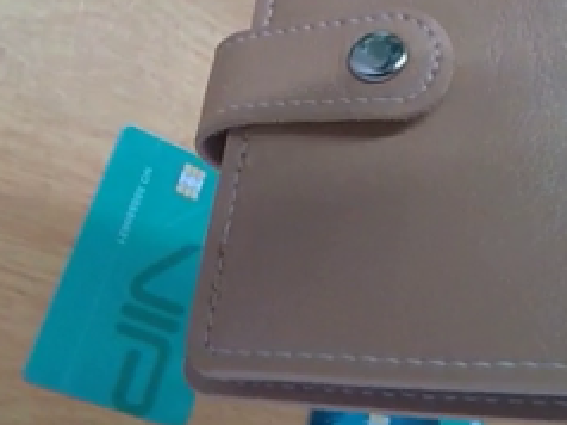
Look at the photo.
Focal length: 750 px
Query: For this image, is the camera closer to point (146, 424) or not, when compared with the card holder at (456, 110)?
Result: No.
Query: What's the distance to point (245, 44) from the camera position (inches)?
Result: 5 inches.
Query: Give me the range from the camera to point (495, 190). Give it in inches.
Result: 4 inches.
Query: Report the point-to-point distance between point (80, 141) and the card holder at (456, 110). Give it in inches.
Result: 6 inches.
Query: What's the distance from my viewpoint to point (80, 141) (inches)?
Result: 9 inches.
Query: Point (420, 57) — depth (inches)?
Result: 5 inches.
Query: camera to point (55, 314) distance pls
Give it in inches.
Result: 9 inches.
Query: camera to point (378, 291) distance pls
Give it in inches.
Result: 4 inches.
